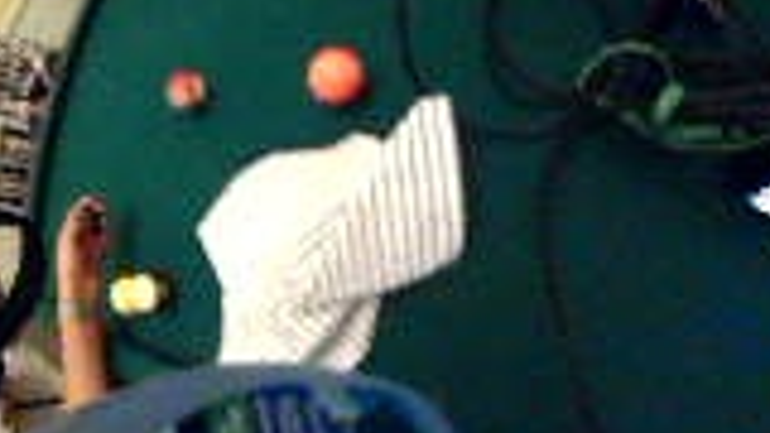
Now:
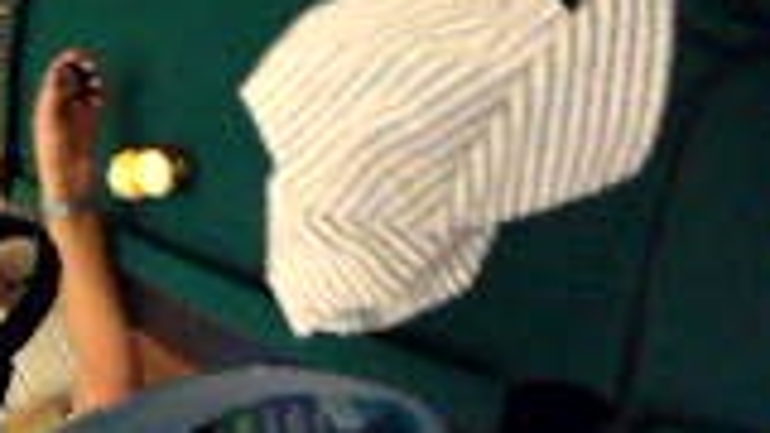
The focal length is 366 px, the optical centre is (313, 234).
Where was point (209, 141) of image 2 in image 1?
[181, 270]
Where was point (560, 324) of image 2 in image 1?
[442, 381]
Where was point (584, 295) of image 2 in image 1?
[455, 354]
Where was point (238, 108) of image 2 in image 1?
[199, 244]
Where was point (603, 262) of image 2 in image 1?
[463, 323]
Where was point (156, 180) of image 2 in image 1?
[144, 298]
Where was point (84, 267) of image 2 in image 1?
[88, 363]
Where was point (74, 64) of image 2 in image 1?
[88, 206]
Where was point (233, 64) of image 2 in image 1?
[198, 212]
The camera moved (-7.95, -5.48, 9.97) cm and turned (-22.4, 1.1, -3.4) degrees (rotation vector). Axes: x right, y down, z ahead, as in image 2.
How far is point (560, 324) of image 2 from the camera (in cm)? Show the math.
In image 1: (442, 381)
Lens distortion: too large to triangulate
Depth by eye ≈ 23.4 cm
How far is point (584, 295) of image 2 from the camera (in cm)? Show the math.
In image 1: (455, 354)
Lens distortion: too large to triangulate
Depth by eye ≈ 22.1 cm
